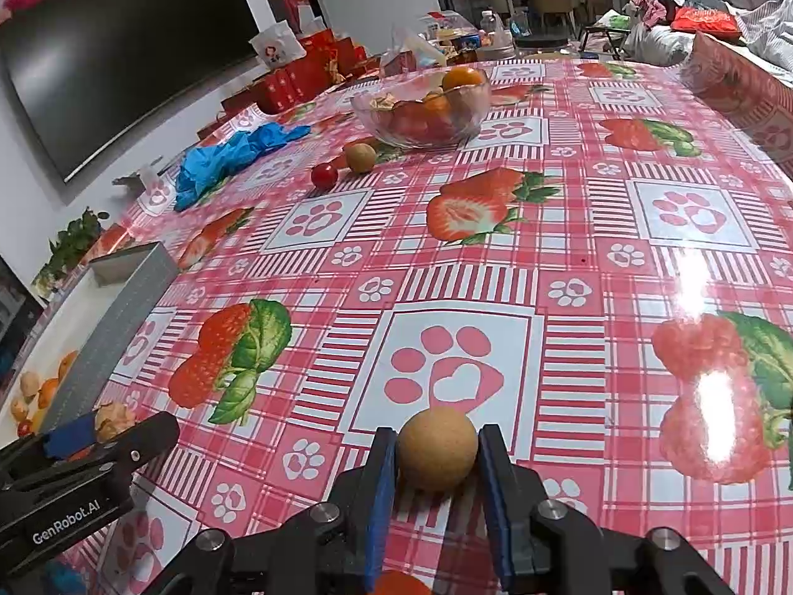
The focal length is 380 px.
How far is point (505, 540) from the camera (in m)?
0.070
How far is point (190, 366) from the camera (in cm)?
19.8
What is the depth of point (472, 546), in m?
0.108
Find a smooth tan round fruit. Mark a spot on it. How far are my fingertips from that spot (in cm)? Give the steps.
Where the fingertips would meet: at (437, 449), depth ≈ 12.9 cm
Smooth tan round fruit: at (439, 442), depth ≈ 10.8 cm
Forward = object depth − fingertip depth = 10.8 − 12.9 = -2.1 cm
Right of the fingertips ≈ 0.0 cm
Down from the fingertips ≈ -0.8 cm
Straight-line distance = √(forward² + right² + down²) = √((-2.1)² + 0.0² + (-0.8)²) = 2.2 cm
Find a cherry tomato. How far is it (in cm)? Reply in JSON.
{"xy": [325, 175], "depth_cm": 28.4}
